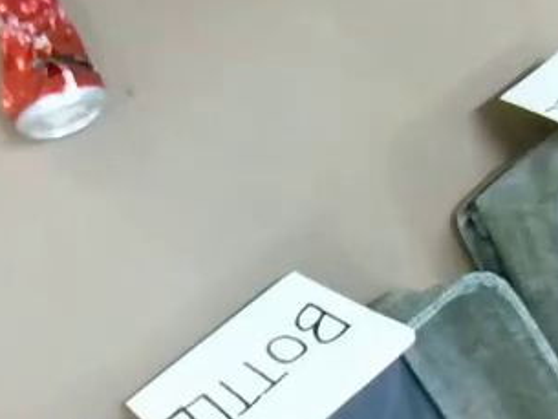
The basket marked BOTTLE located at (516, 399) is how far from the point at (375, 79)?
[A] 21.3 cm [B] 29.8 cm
A
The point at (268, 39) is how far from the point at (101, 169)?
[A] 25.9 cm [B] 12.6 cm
B
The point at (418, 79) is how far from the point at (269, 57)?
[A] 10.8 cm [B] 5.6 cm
A
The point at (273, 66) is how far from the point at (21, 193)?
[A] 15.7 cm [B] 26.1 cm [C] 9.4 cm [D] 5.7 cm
A
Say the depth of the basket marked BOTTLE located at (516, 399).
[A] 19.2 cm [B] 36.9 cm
B
